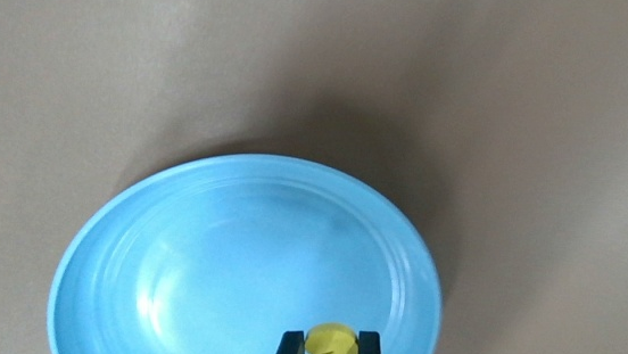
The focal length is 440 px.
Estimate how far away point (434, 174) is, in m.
0.239
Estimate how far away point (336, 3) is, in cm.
20.2
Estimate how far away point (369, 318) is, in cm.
25.5
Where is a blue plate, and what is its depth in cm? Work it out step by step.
Location: (225, 253)
Edges: (49, 307), (427, 251)
Size in pixels = sqrt((427 - 49)^2 + (307 - 251)^2) = 382 px
Physical size ≈ 18.2 cm
Depth = focal length * physical size / size in pixels = 440 * 18.2 / 382 = 21.0 cm
